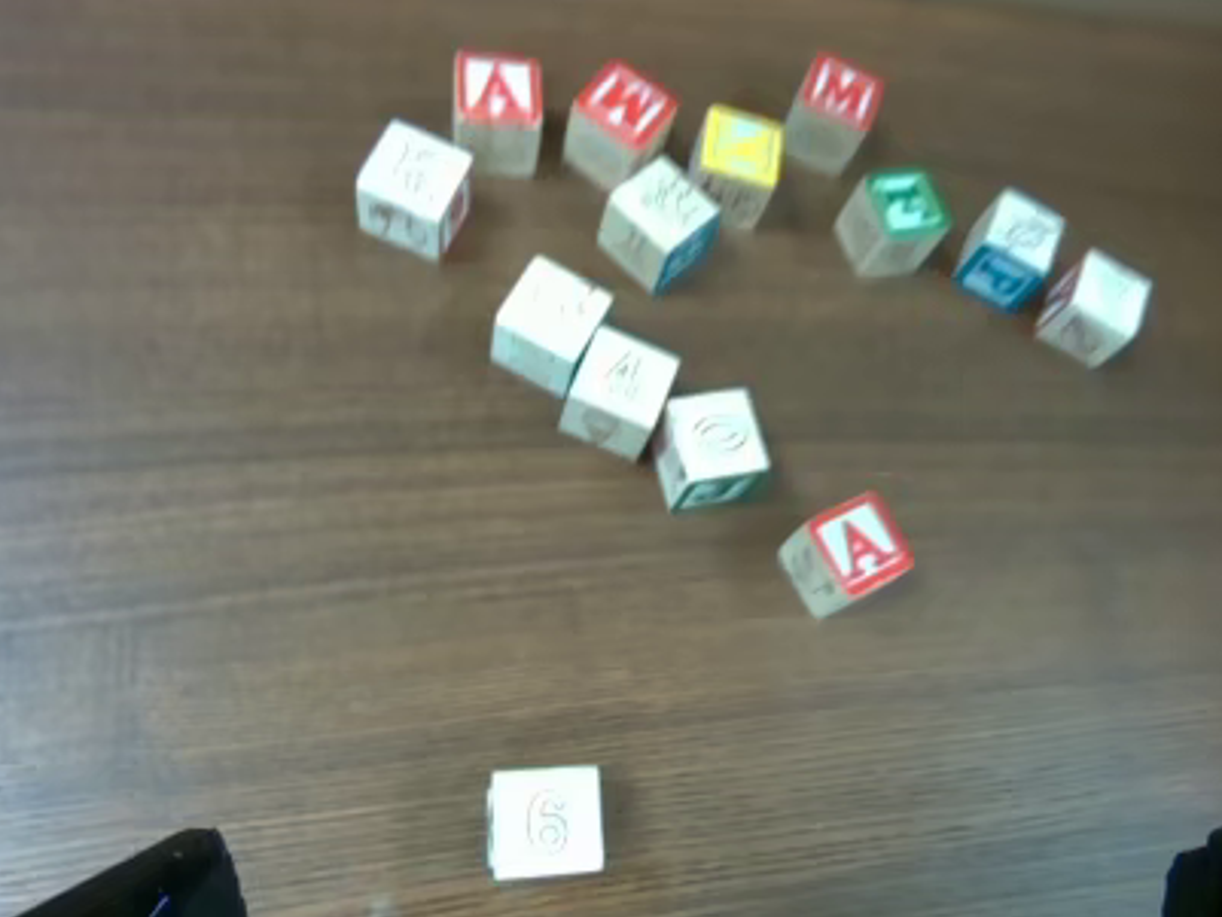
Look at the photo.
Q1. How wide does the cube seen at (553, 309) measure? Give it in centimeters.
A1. 3.1

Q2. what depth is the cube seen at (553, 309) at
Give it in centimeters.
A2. 33.2

